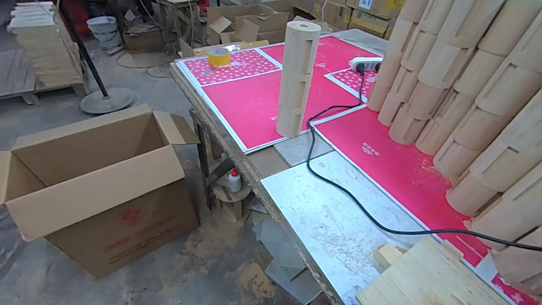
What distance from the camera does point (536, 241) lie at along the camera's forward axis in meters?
0.401

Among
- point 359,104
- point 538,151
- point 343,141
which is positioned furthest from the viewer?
point 359,104

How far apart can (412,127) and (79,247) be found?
1.200 metres

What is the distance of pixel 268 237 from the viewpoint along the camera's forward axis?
1.097 metres

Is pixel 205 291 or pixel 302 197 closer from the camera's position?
pixel 302 197

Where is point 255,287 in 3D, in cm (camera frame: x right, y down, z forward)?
(-7.0, 59.1, 103.0)

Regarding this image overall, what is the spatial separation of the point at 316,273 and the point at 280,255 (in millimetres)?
599

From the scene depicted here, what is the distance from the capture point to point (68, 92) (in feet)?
6.769

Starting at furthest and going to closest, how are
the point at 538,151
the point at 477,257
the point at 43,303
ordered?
the point at 43,303 > the point at 477,257 > the point at 538,151

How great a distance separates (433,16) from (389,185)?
42.3 cm

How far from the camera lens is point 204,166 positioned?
107.5cm

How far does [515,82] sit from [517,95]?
2.5 centimetres

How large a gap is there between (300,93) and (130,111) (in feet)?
2.512

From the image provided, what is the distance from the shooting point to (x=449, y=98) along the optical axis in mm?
598

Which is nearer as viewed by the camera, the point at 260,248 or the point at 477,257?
the point at 477,257

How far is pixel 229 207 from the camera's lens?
1292 millimetres

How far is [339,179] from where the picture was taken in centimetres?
61.0

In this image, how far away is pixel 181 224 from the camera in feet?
3.780

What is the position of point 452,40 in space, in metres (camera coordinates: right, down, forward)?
(0.395, -0.242, 0.510)

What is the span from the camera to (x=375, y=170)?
2.162 ft

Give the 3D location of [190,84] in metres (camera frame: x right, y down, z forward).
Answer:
(-0.323, -0.273, 0.939)

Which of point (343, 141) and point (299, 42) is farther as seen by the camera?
point (343, 141)

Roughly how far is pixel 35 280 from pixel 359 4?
3.079 meters
